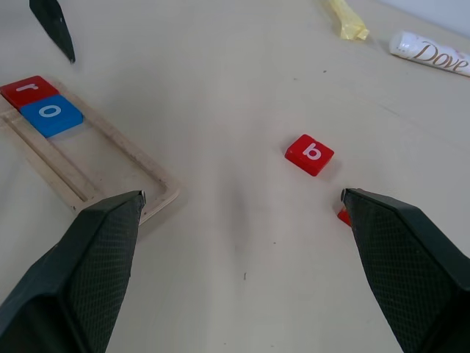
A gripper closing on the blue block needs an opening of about 34 mm.
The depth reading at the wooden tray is 216 mm.
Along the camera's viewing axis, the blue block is 230 mm out.
